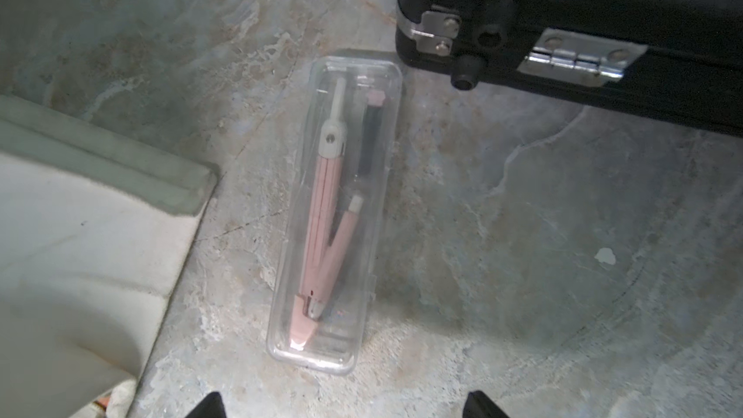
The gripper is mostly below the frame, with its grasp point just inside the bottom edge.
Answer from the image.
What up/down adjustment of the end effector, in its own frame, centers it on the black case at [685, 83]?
Up 8.8 cm
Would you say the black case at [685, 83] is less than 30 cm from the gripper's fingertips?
Yes
